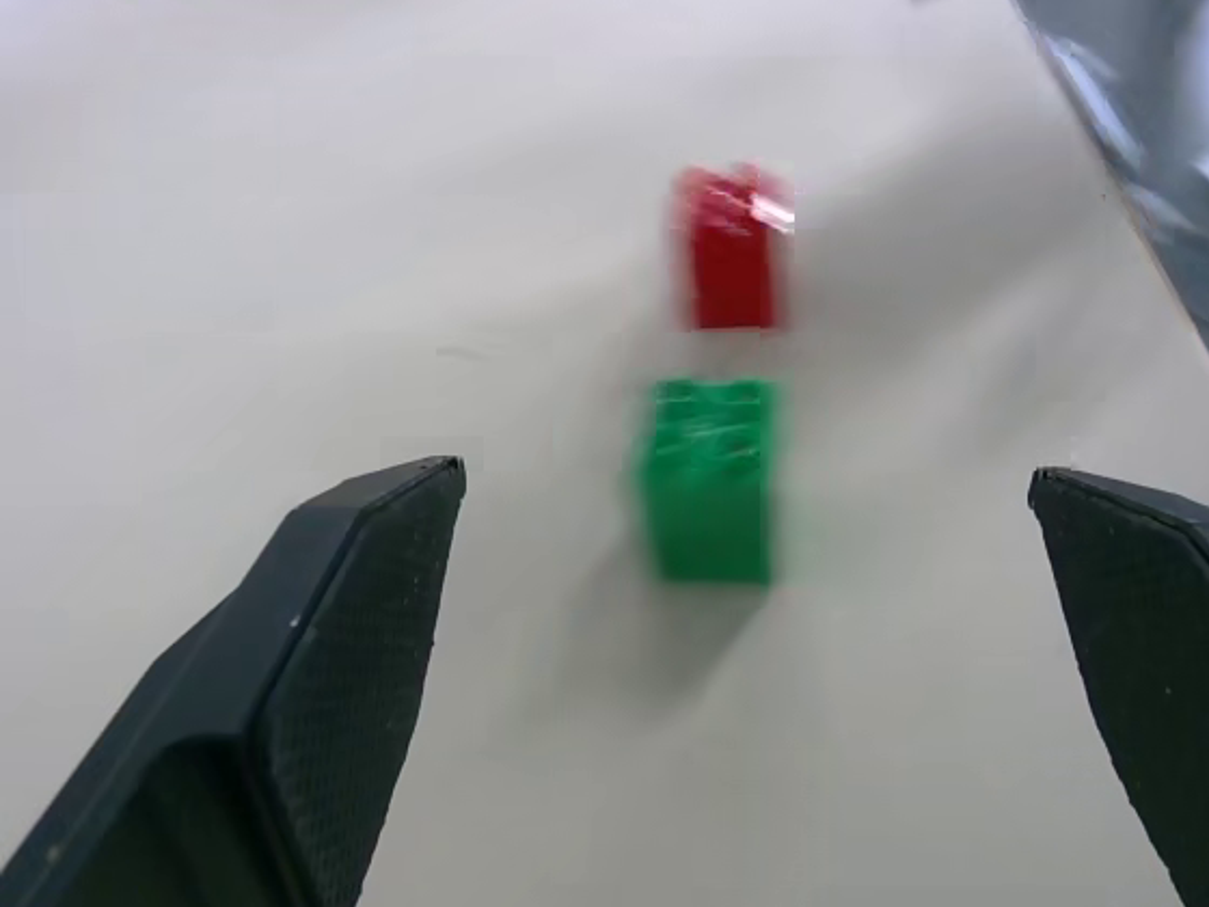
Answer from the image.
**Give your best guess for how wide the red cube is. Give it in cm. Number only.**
3.2

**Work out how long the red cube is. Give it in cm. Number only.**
5.1

